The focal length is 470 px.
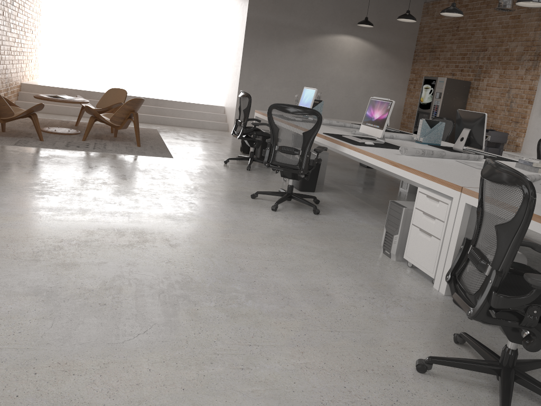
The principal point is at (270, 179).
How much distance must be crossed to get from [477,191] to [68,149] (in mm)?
5302

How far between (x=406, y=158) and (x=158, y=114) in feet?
24.9

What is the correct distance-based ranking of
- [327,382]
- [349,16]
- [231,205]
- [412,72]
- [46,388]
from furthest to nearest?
[412,72]
[349,16]
[231,205]
[327,382]
[46,388]

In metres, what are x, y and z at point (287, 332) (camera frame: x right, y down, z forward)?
(0.09, 0.82, 2.50)

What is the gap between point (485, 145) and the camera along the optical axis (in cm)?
848

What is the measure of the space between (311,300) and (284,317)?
1.07 ft

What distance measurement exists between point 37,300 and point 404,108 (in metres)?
10.5

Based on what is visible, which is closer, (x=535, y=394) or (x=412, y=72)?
(x=535, y=394)

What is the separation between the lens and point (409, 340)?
259 cm

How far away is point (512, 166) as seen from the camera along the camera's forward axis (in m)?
4.84

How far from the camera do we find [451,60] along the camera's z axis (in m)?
10.1

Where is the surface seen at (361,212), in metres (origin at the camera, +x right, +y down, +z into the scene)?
(1.01, 0.37, 5.21)

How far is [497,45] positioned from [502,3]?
1053 millimetres

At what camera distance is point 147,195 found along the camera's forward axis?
15.5 feet

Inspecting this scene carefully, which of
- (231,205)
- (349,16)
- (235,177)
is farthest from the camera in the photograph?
(349,16)

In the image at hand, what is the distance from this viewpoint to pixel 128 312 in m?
2.48

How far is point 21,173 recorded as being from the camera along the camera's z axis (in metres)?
4.88

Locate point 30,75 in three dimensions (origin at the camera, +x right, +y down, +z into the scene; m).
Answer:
(-5.64, -2.45, 11.02)

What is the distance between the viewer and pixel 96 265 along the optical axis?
2.99 metres

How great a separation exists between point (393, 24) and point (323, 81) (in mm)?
2184

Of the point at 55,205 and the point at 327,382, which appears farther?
the point at 55,205

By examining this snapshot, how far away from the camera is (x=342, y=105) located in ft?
36.5

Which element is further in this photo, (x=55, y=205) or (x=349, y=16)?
(x=349, y=16)
